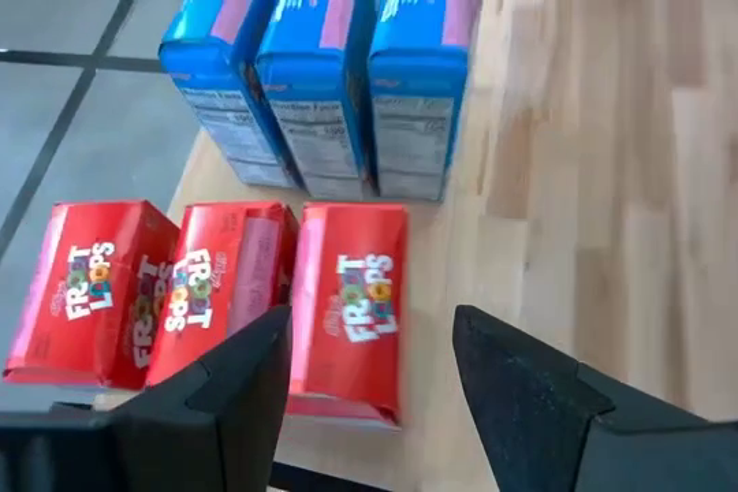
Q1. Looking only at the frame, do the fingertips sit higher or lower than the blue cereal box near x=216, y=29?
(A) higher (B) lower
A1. B

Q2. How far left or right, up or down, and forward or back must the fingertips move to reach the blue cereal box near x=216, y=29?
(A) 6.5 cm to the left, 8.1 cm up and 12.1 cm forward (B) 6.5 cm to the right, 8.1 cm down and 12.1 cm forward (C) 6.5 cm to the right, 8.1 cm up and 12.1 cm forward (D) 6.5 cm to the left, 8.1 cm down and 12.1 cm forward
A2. A

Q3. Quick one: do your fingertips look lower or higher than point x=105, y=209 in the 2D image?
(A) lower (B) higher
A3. A

